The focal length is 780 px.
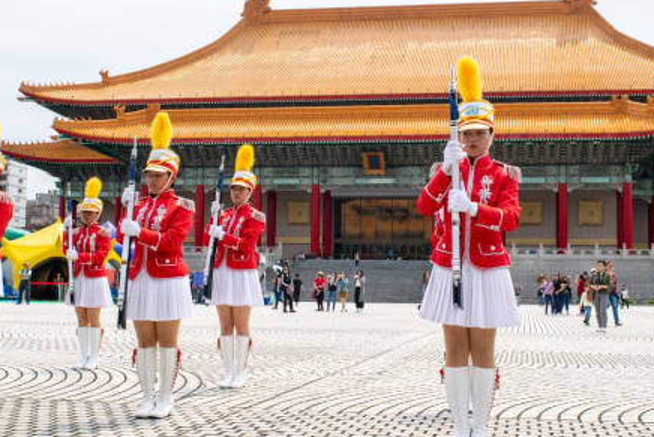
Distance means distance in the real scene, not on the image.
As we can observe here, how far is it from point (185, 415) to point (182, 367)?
2955 millimetres

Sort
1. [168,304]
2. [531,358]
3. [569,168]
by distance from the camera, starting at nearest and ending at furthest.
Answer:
[168,304], [531,358], [569,168]

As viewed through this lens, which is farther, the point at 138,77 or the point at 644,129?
the point at 138,77

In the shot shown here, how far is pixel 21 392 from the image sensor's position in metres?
6.66

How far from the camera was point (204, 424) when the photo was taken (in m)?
5.36

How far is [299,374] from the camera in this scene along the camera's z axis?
7.95 meters

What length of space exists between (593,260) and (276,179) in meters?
13.9

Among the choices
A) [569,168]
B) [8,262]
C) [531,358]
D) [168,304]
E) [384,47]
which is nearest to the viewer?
[168,304]

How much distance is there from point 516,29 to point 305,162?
549 inches

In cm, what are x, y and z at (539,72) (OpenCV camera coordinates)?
(978, -671, 3524)

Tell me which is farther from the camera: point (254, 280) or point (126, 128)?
point (126, 128)

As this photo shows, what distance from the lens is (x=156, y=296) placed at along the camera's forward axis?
5.81 metres

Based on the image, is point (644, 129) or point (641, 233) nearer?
point (644, 129)

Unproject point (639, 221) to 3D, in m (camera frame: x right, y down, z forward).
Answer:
(14.27, 0.14, 34.73)

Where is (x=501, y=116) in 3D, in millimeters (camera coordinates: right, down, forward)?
(7395, -4319, 32460)

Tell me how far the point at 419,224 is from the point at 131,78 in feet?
54.2

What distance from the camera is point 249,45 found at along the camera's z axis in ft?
136

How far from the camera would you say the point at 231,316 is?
7.40 metres

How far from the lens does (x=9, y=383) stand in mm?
7153

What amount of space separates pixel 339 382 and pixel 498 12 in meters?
36.4

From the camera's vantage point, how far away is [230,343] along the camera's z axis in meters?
7.24

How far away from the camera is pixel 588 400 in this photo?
21.1ft

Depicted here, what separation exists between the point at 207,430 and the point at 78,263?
13.8 ft
